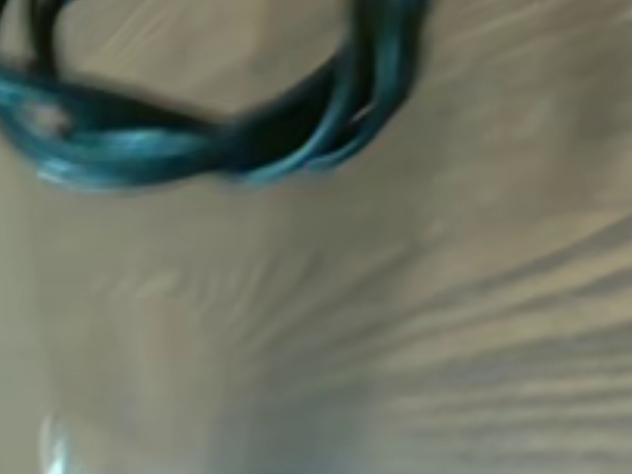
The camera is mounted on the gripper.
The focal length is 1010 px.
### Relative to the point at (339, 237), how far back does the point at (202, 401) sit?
158 millimeters

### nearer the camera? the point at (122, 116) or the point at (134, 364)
the point at (122, 116)

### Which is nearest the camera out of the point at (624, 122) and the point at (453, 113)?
the point at (624, 122)

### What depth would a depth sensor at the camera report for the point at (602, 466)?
262 millimeters

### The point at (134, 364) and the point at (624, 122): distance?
475 millimeters

